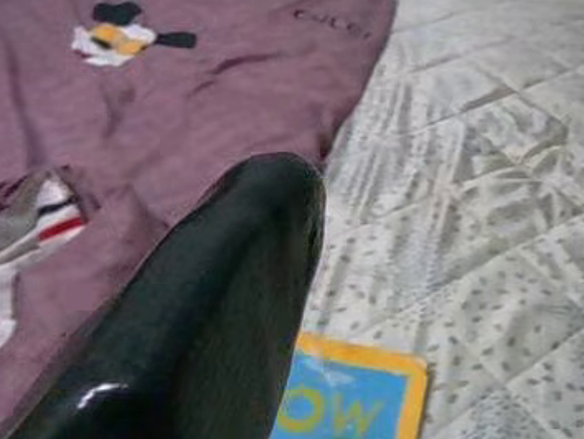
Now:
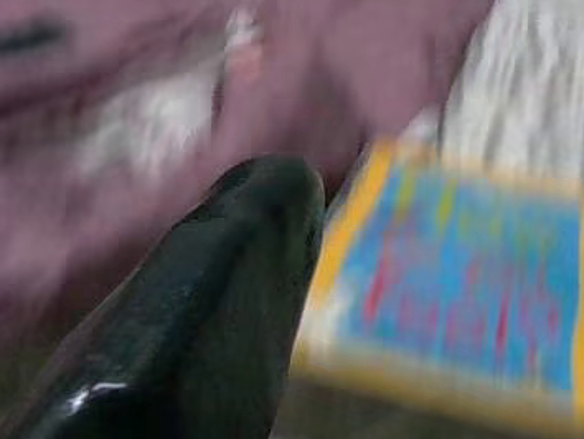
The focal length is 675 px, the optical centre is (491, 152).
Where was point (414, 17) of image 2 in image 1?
[272, 126]
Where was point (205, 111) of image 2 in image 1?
[0, 330]
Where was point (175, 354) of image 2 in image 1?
on the gripper
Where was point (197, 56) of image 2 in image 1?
[4, 242]
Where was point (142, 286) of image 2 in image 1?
on the gripper
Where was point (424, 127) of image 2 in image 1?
hidden
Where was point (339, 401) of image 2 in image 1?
out of view
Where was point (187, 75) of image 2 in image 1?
out of view
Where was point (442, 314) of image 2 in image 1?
out of view
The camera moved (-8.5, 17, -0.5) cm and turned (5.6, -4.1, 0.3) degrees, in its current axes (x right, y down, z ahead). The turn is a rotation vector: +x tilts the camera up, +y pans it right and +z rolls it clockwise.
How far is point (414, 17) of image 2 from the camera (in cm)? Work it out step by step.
Match in image 1: (272, 126)
Lens distortion: small
Without the rotation = (272, 126) rotated by (-5.6, 4.1, -0.3) degrees = (324, 193)
Parallax in y = 193 - 17 = 176 px
Pixels from centre = 193 - 152 = 41 px
Depth = (focal length * move down - pixels from centre * move ahead) / parallax = (675 * 17 - 41 * (-0.5)) / 176 = (11475 - (-20.5)) / 176 = 11495.5 / 176 = 65.3 cm
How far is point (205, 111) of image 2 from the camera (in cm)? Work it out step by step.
Match in image 1: (0, 330)
Lens distortion: small
Without the rotation = (0, 330) rotated by (-5.6, 4.1, -0.3) degrees = (58, 395)
Parallax in y = 395 - 111 = 284 px
Pixels from centre = 395 - 152 = 243 px
Depth = (focal length * move down - pixels from centre * move ahead) / parallax = (675 * 17 - 243 * (-0.5)) / 284 = (11475 - (-121.5)) / 284 = 11596.5 / 284 = 40.8 cm
